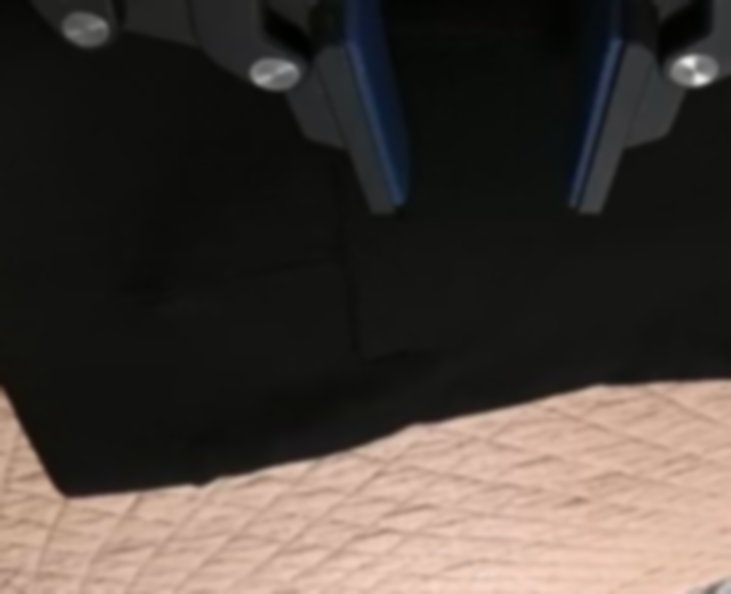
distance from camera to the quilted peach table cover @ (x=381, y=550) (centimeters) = 32.3
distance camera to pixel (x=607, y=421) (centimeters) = 26.2
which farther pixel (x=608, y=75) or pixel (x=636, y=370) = pixel (x=636, y=370)
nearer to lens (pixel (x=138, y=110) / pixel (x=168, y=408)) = pixel (x=138, y=110)
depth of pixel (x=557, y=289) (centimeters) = 16.9
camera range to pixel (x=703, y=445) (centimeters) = 30.3
